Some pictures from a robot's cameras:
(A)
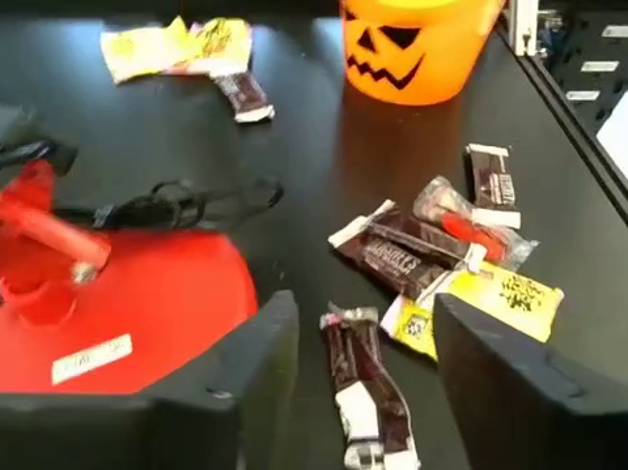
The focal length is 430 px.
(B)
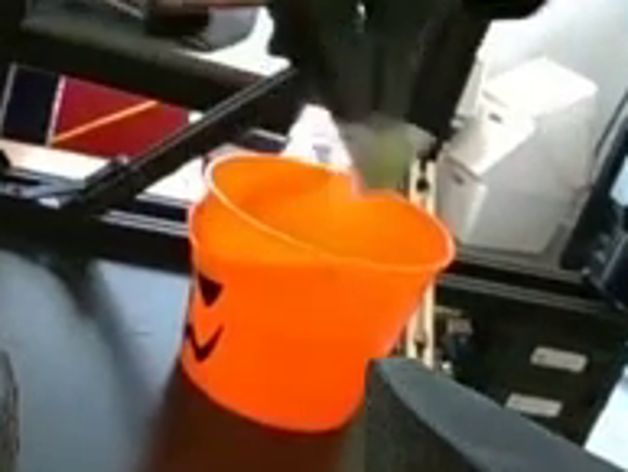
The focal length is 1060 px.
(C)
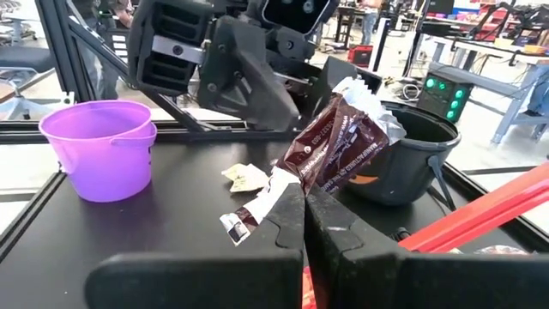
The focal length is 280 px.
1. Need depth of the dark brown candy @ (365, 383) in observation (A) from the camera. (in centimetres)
20.9
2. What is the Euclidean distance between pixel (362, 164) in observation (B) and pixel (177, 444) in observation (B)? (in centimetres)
19.4
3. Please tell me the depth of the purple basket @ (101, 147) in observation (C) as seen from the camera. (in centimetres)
36.6
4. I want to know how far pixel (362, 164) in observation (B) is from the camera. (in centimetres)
45.9
